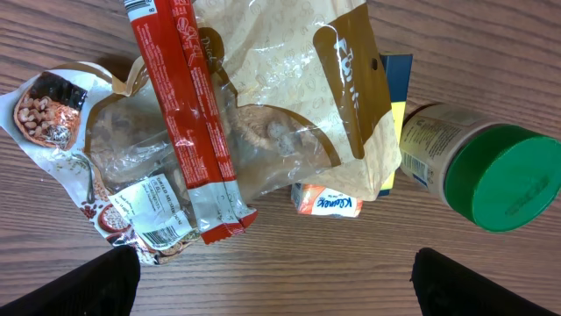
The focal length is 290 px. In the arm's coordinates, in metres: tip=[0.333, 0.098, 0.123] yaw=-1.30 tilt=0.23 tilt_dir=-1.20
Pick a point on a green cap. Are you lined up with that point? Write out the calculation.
Green cap: pixel (503, 175)
Where the gripper would land: (251, 175)
Gap right in the image ~ 0.144 m
Gap up in the image ~ -0.004 m
Image right, in the arm's axes = (cos(yaw), sin(yaw)) = (cos(-1.30), sin(-1.30)) = (0.267, -0.964)
Image up, in the arm's axes = (-sin(yaw), cos(yaw)) = (0.964, 0.267)
Move = gap right * image right + gap up * image up = 0.144 * (0.267, -0.964) + (-0.004) * (0.964, 0.267) = (0.035, -0.140) m
Target = tip + move = (0.333, 0.098) + (0.035, -0.140) = (0.368, -0.042) m
Length of the move = sqrt(0.035**2 + (-0.140)**2) = 0.144 m
Lined up (within 0.02 m)? 0.144 >= 0.02, so no
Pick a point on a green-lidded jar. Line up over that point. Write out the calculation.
Green-lidded jar: pixel (482, 161)
Where the gripper would land: (251, 175)
Gap right in the image ~ 0.132 m
Gap up in the image ~ 0.004 m
Image right, in the arm's axes = (cos(yaw), sin(yaw)) = (cos(-1.30), sin(-1.30)) = (0.267, -0.964)
Image up, in the arm's axes = (-sin(yaw), cos(yaw)) = (0.964, 0.267)
Move = gap right * image right + gap up * image up = 0.132 * (0.267, -0.964) + 0.004 * (0.964, 0.267) = (0.039, -0.126) m
Target = tip + move = (0.333, 0.098) + (0.039, -0.126) = (0.372, -0.028) m
Length of the move = sqrt(0.039**2 + (-0.126)**2) = 0.132 m
Lined up before moving (within 0.02 m)? 0.132 >= 0.02, so no
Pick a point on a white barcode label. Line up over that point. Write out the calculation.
White barcode label: pixel (417, 167)
Where the gripper would land: (251, 175)
Gap right in the image ~ 0.128 m
Gap up in the image ~ -0.019 m (as if seen from straight overhead; perspective puts the point's pixel above the landing spot)
Image right, in the arm's axes = (cos(yaw), sin(yaw)) = (cos(-1.30), sin(-1.30)) = (0.267, -0.964)
Image up, in the arm's axes = (-sin(yaw), cos(yaw)) = (0.964, 0.267)
Move = gap right * image right + gap up * image up = 0.128 * (0.267, -0.964) + (-0.019) * (0.964, 0.267) = (0.016, -0.128) m
Target = tip + move = (0.333, 0.098) + (0.016, -0.128) = (0.349, -0.030) m
Length of the move = sqrt(0.016**2 + (-0.128)**2) = 0.129 m
Lined up before moving (within 0.02 m)? 0.129 >= 0.02, so no
